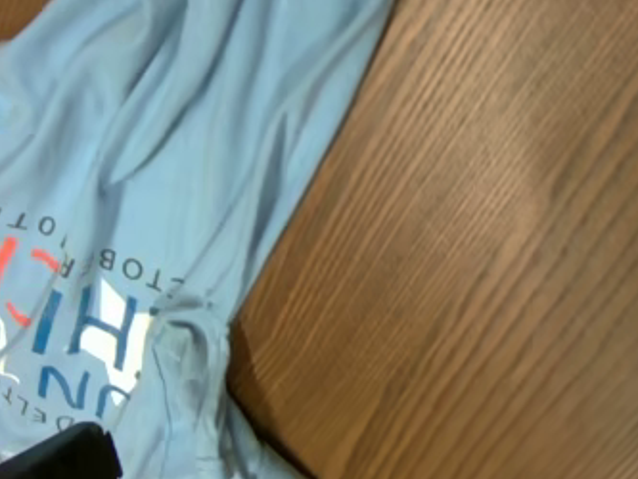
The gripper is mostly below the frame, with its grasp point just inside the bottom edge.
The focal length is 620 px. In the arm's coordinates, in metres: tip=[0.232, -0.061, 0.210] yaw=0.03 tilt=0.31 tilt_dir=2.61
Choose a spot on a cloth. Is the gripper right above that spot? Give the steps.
Cloth: pixel (20, 303)
Spot straight below the gripper: (526, 188)
Gap right in the image ≈ -0.331 m
Gap up in the image ≈ -0.098 m
Image right, in the arm's axes = (cos(yaw), sin(yaw)) = (cos(0.03), sin(0.03)) = (1.000, 0.030)
Image up, in the arm's axes = (-sin(yaw), cos(yaw)) = (-0.030, 1.000)
Move = gap right × image right + gap up × image up = -0.331 × (1.000, 0.030) + (-0.098) × (-0.030, 1.000) = (-0.328, -0.108) m
Goal = tip + move = (0.232, -0.061) + (-0.328, -0.108) = (-0.096, -0.169) m
Distance to move = √((-0.328)² + (-0.108)²) = 0.345 m
Lined up (within 0.02 m)? 0.345 ≥ 0.02, so no
